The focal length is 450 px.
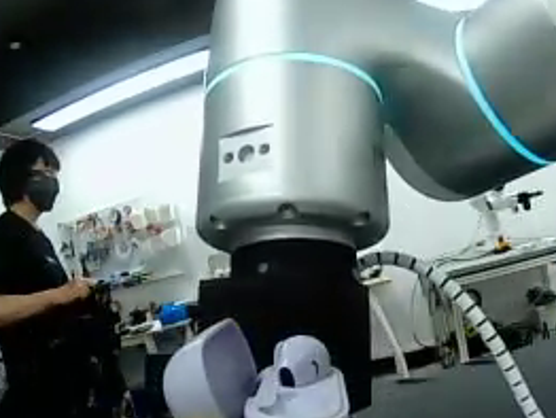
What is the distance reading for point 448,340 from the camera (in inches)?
93.38

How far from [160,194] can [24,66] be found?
1789 millimetres

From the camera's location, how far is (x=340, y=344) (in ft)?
0.598

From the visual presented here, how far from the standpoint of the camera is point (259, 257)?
195mm

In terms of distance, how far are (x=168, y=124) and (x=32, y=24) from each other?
1.490 metres

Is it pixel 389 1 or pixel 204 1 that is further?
pixel 204 1

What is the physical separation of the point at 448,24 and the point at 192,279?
3157 millimetres

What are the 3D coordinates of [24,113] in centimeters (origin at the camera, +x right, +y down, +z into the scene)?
(-215.4, -86.6, 333.0)

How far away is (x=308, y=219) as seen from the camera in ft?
0.612

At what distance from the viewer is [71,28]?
3.261 metres

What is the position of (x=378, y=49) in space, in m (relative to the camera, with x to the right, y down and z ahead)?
(0.051, -0.083, 0.218)

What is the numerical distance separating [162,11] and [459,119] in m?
3.517

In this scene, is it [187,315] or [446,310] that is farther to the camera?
[187,315]

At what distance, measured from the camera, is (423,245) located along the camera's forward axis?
9.583 feet

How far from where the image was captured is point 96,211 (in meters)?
3.519

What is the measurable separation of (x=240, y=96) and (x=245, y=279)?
84 mm

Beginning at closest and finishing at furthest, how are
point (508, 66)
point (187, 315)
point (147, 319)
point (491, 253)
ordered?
1. point (508, 66)
2. point (491, 253)
3. point (187, 315)
4. point (147, 319)

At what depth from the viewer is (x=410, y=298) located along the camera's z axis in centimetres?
289.1

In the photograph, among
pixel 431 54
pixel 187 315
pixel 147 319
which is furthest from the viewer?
pixel 147 319

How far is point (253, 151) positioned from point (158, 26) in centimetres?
344.1

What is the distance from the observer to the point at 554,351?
0.532m

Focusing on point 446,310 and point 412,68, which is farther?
point 446,310

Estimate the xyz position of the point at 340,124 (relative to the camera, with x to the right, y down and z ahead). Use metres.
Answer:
(0.027, -0.038, 0.195)
